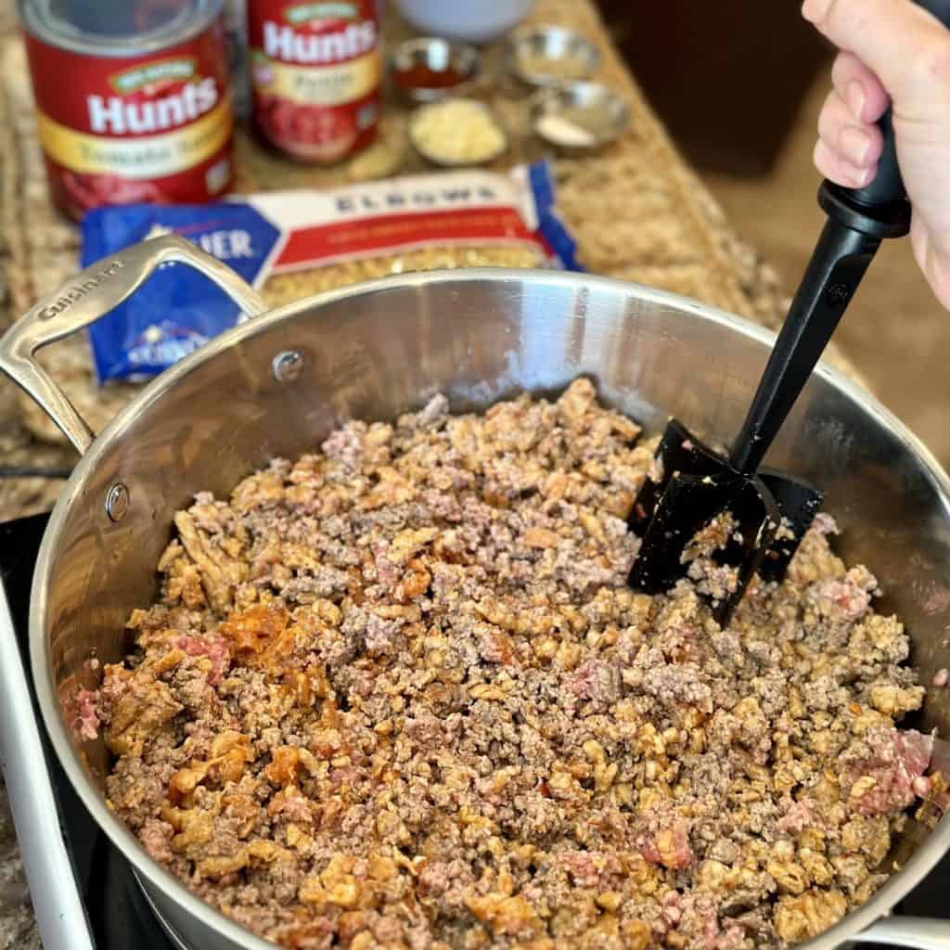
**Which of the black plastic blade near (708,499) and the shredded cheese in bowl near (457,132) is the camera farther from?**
The farther one is the shredded cheese in bowl.

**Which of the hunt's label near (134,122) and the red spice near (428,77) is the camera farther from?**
The farther one is the red spice.

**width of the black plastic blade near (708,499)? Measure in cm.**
I'd say 6.8 centimeters.

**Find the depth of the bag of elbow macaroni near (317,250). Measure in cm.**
About 89.5 centimeters.

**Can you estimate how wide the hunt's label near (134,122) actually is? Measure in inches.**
Maybe 3.8 inches.

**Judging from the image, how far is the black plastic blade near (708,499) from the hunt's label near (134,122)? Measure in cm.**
Estimated: 34.7 centimeters.

